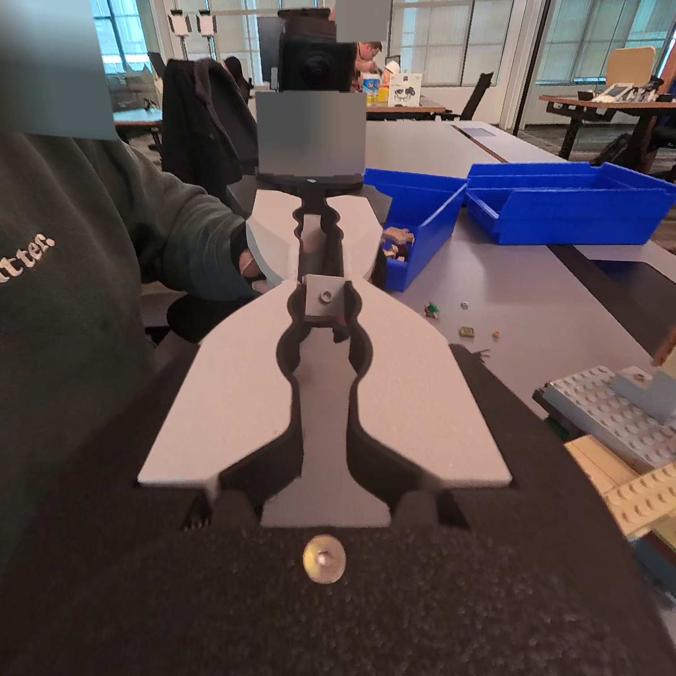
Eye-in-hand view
the counter @ (521, 287) or point (348, 252) in front - point (348, 252)
more distant: point (388, 591) or point (215, 115) - point (215, 115)
point (591, 272) depth (from camera) - 0.569 m
straight-line distance point (348, 252) to point (388, 591) - 0.129 m
closer to camera (point (573, 365) vs point (432, 655)) - point (432, 655)
